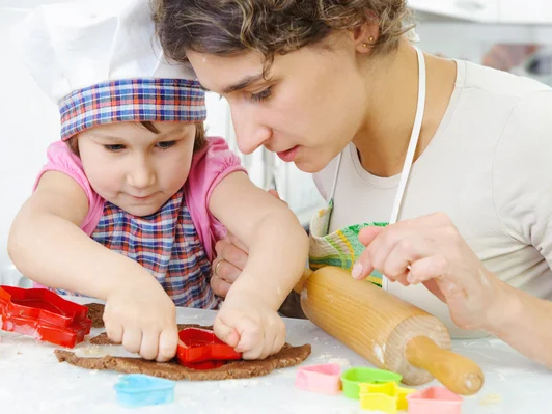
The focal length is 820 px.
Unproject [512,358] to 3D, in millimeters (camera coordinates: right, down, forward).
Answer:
(269, 173, 934)

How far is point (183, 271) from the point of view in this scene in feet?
4.26

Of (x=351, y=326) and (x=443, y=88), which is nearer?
(x=351, y=326)

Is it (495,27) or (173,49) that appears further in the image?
(495,27)

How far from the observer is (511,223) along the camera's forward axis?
1.02 metres

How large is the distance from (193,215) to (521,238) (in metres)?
0.51

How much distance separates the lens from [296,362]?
88cm

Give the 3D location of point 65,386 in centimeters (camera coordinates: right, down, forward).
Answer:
(-20, 17, 80)

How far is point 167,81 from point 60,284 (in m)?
0.31

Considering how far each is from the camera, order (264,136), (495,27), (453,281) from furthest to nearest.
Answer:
(495,27) > (264,136) > (453,281)

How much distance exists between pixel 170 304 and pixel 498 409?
0.37 meters

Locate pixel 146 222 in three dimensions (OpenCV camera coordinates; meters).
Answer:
(-0.20, 0.02, 1.26)

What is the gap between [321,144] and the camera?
1.00 m

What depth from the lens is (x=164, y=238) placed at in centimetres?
127

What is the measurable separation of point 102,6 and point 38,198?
27 centimetres

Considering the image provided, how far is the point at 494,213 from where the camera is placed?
1025 millimetres

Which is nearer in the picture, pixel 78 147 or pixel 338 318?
pixel 338 318

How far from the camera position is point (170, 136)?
3.75 feet

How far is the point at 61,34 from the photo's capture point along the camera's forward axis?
3.58ft

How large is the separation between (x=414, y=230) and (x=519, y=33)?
3.76 m

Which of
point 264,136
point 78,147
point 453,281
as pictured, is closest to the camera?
point 453,281

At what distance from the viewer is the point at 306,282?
1.05 m

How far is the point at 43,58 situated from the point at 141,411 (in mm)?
573
